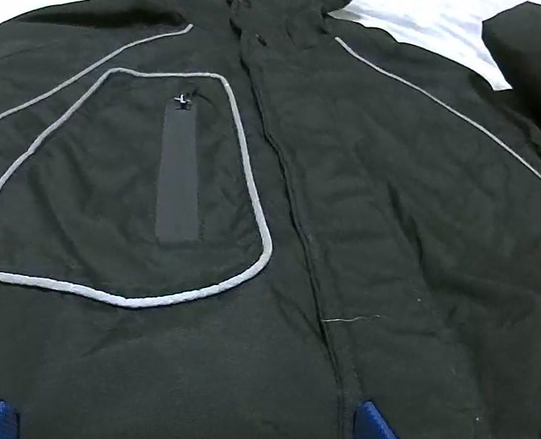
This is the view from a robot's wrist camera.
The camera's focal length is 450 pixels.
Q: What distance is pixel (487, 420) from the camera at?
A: 11 centimeters
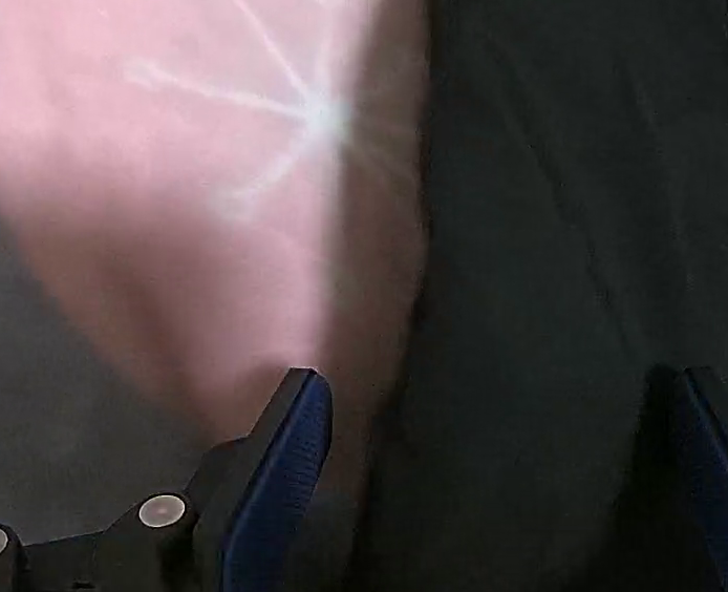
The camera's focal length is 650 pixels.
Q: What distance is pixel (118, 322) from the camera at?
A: 12 centimeters
